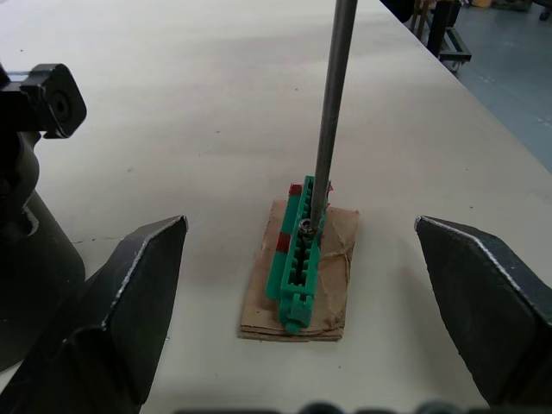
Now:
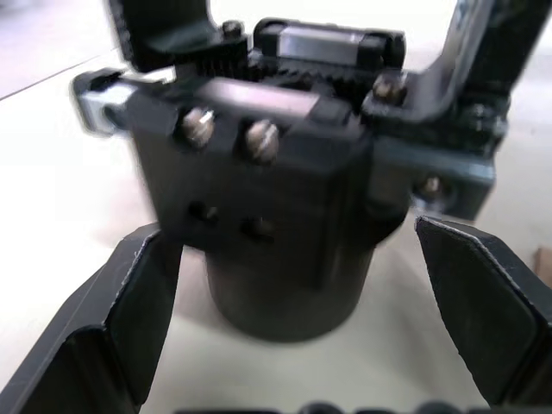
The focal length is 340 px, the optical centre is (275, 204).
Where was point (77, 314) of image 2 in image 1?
on the gripper
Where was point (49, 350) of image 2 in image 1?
on the gripper
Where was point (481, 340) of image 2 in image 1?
on the gripper
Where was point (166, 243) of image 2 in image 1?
on the gripper
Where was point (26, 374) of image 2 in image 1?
on the gripper
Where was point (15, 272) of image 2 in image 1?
out of view
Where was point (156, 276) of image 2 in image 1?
on the gripper
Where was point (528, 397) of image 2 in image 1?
on the gripper
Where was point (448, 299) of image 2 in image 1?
on the gripper
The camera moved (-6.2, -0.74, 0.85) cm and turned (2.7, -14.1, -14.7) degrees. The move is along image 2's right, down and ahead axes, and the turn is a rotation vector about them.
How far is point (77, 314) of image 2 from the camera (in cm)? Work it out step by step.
Match in image 1: it moves with the camera, so can't triangulate
Estimated depth ≈ 5.7 cm
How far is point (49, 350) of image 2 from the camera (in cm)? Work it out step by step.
Match in image 1: it moves with the camera, so can't triangulate
Estimated depth ≈ 5.2 cm
